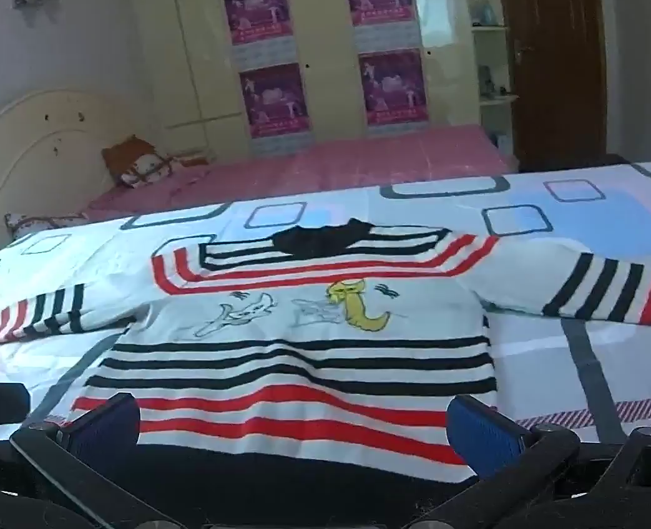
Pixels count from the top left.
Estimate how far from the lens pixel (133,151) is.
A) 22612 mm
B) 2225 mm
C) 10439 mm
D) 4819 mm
B)
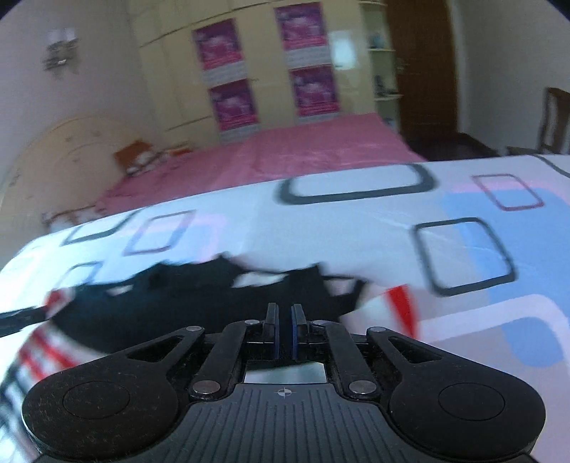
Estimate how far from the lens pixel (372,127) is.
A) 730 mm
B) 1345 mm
B)
